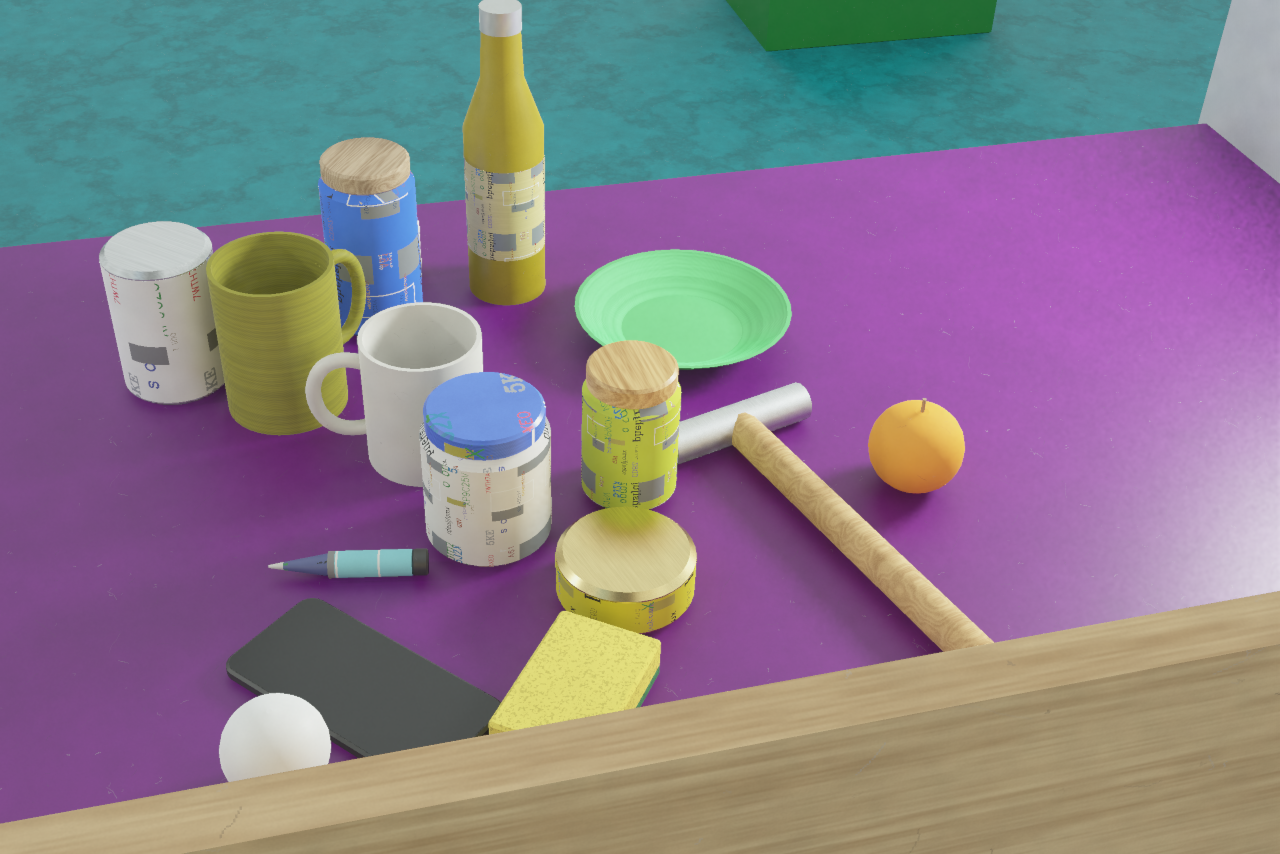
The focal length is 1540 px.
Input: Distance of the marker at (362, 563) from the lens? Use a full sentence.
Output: The image puts the marker at (362, 563) at a depth of 93.9 cm.
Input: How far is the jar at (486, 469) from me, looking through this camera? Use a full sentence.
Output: From the lens, the jar at (486, 469) is about 90.7 cm away.
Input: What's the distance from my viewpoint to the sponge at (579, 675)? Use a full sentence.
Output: The camera sees the sponge at (579, 675) at a depth of 85.3 cm.
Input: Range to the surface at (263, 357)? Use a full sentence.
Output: The image puts the surface at (263, 357) at a depth of 102.0 cm.
